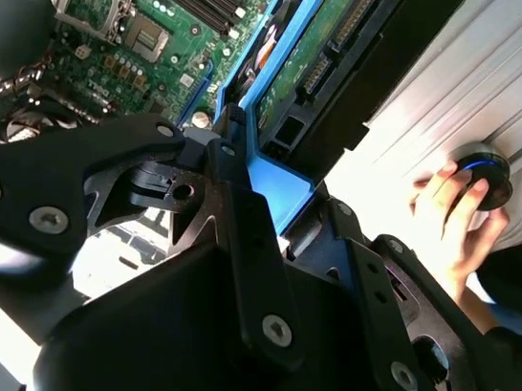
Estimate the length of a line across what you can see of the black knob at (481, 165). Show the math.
Real span ~ 7.3 cm
Edge pixels: (468, 144), (504, 202)
Apparent span = sqrt((504 - 468)**2 + (202 - 144)**2) = 68 px
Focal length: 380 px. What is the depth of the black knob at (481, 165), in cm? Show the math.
Distance = focal length * real span / apparent span = 380 * 7.3 / 68 = 40.8 cm
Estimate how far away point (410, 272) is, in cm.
11.0
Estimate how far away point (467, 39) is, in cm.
37.4
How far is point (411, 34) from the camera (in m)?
0.108
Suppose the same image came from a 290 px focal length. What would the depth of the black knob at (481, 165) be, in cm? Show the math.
Distance = focal length * real span / apparent span = 290 * 7.3 / 68 = 31.1 cm
